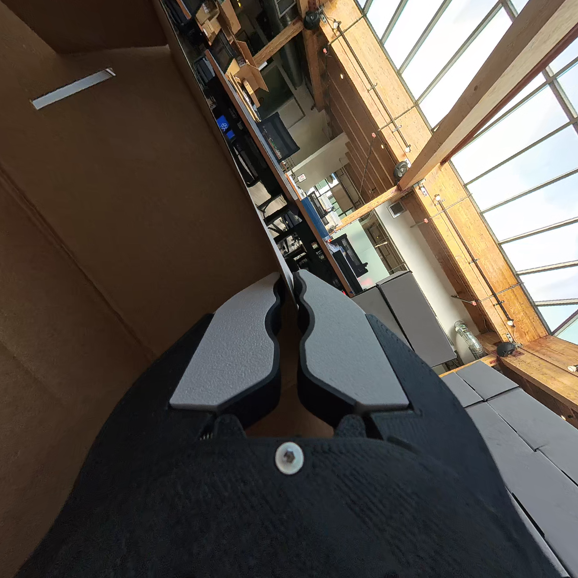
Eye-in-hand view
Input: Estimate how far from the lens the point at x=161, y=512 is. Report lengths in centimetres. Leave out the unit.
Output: 4.3
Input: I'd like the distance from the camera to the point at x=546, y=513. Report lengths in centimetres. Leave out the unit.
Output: 22.9
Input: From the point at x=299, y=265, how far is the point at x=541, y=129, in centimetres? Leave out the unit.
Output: 533.4
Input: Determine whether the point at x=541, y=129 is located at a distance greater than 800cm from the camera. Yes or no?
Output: no
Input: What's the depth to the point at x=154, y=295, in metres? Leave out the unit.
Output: 0.147
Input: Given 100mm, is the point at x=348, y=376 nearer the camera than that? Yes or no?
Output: yes
